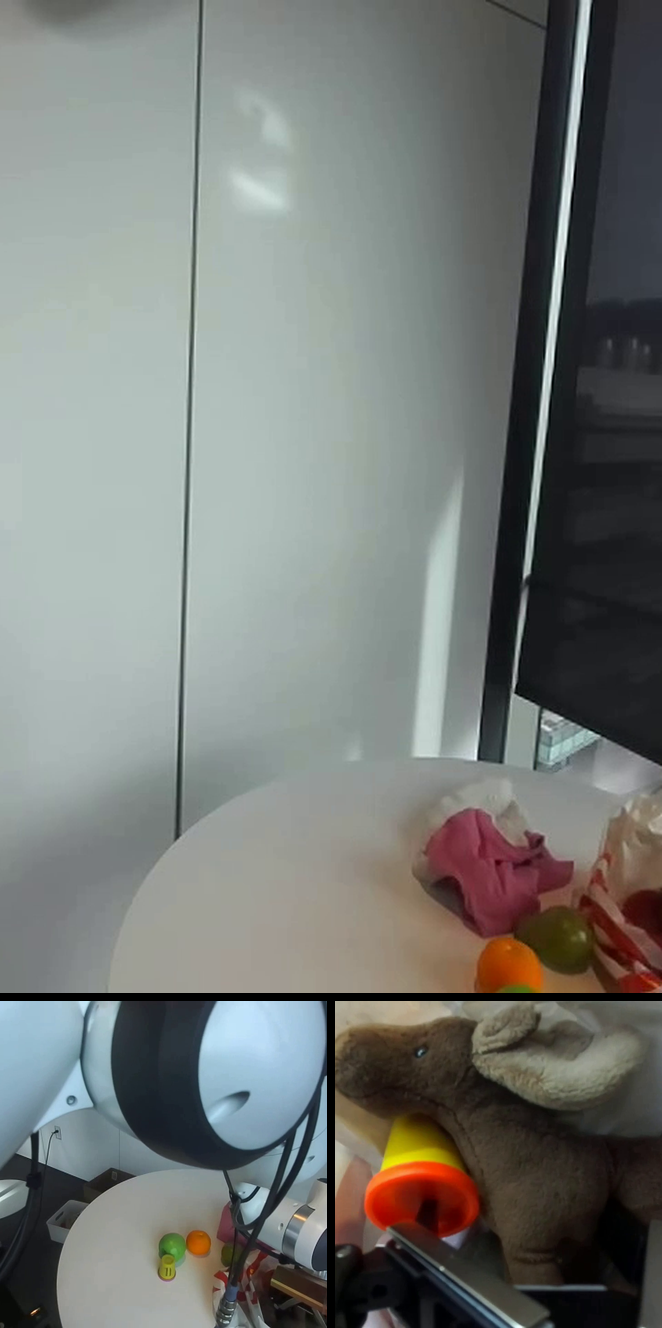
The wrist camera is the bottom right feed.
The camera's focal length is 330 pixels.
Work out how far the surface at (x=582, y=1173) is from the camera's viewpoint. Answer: 0.136 m
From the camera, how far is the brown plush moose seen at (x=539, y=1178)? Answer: 0.133 m
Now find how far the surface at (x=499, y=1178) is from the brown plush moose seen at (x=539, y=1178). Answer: 0.015 m
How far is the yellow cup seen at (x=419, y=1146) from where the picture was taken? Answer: 0.136 m
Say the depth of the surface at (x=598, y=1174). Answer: 0.139 m
